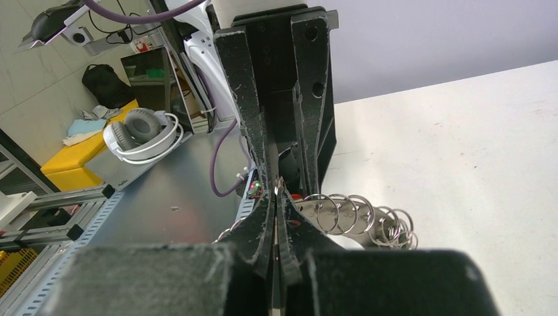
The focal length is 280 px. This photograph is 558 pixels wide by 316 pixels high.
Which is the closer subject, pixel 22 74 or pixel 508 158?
pixel 508 158

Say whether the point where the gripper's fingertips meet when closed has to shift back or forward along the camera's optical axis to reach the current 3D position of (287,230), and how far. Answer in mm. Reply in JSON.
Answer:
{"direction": "back", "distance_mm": 60}

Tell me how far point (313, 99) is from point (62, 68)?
300.7 centimetres

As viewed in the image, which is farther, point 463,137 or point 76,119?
point 76,119

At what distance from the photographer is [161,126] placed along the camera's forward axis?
0.831 meters

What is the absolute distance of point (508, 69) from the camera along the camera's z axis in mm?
684

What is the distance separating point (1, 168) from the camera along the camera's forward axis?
2052mm

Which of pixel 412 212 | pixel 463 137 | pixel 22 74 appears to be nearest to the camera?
pixel 412 212

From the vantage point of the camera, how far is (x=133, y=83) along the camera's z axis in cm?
88.7

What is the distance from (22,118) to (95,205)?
6.649 feet

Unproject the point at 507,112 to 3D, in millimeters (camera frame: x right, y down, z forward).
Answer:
(419, -89, 518)

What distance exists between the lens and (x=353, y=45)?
693 mm

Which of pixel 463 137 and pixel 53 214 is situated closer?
pixel 463 137

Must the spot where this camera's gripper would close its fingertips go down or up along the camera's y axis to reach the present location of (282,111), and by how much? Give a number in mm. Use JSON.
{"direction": "up", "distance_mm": 50}

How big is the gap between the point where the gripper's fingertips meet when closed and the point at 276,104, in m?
0.066

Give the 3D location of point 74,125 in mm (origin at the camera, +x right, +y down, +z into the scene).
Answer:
(-1755, -298, 2403)

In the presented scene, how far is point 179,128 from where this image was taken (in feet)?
2.641

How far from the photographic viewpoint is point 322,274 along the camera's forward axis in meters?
0.031

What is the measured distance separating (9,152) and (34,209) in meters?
1.752

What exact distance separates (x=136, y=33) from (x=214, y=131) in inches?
11.84

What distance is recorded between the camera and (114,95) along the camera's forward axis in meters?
2.599

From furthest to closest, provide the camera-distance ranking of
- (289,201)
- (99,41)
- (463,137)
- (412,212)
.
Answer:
(99,41) → (463,137) → (412,212) → (289,201)

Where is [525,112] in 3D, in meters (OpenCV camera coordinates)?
(0.440, -0.086, 0.504)

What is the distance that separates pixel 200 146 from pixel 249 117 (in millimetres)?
610

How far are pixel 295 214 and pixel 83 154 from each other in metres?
2.467

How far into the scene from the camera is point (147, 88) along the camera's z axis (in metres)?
0.844

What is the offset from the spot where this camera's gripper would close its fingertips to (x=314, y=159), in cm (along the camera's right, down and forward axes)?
(2.2, -1.8, 2.2)
